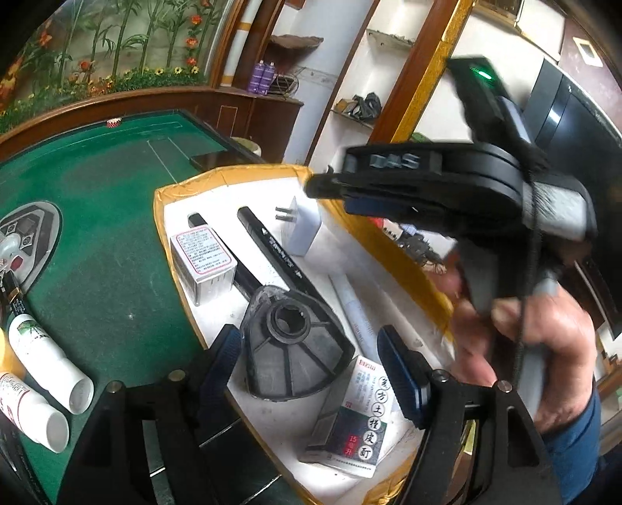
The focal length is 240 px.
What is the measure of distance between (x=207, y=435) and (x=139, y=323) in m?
0.096

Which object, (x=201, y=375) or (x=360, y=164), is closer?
(x=201, y=375)

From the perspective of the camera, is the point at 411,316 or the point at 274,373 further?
the point at 411,316

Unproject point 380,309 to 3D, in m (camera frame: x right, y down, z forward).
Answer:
(0.069, 0.045, 0.220)

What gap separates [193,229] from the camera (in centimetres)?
17.0

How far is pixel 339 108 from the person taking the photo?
1.030m

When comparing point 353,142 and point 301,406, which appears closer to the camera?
point 301,406

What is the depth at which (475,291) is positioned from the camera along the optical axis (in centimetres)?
9.7

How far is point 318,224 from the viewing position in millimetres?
214

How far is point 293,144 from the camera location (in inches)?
61.82

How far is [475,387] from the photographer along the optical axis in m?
0.063

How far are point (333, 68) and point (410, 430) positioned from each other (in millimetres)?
1701

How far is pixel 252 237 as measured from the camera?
223 millimetres

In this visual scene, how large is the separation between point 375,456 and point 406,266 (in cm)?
17.1

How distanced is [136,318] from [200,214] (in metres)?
0.116

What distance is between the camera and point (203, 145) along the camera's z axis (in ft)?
1.261

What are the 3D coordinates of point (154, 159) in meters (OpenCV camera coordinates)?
(-0.250, -0.170, 0.306)

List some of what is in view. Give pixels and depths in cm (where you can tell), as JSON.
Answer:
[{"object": "green table", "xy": [97, 248]}, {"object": "white tube", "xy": [353, 310], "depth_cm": 19.9}, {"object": "small white box", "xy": [204, 258], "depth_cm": 15.8}, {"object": "tray", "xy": [218, 177], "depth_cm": 22.7}, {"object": "charger", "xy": [301, 229], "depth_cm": 21.3}, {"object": "dark box", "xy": [350, 423], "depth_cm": 11.2}]
